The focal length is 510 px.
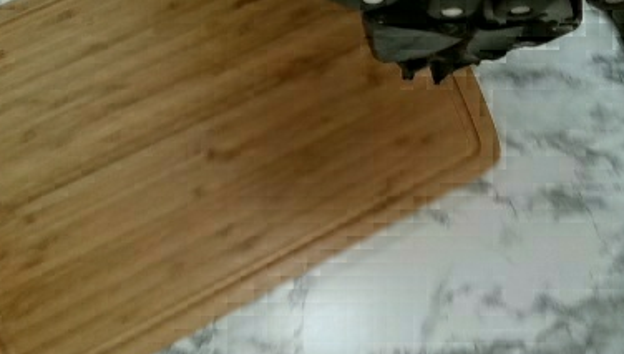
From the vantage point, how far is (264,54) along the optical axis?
410mm

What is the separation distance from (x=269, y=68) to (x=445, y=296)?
0.732 feet

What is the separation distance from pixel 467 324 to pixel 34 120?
36.2 cm

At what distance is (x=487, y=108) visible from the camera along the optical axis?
404 millimetres

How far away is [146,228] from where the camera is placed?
38.4 cm

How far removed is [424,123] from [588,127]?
5.57 inches

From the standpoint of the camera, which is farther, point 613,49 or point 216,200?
point 613,49

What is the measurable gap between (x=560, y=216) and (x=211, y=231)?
0.271 metres

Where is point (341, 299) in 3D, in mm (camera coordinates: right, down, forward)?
(22, 92, 387)

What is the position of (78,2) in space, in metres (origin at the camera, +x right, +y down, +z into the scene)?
(-0.187, -0.140, 0.419)

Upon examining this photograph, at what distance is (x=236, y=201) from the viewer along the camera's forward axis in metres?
0.388

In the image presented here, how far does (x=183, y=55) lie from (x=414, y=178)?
0.206 meters

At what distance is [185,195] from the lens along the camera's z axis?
388mm

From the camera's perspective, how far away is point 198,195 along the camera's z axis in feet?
1.274

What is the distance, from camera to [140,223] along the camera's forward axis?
0.385 m

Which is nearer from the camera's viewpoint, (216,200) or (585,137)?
(216,200)

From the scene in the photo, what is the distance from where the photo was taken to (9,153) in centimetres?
39.5

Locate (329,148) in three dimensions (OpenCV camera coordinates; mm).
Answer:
(14, -22, 395)

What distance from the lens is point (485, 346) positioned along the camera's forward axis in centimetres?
38.1

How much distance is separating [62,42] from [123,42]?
48 millimetres

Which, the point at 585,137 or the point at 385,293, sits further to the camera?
the point at 585,137
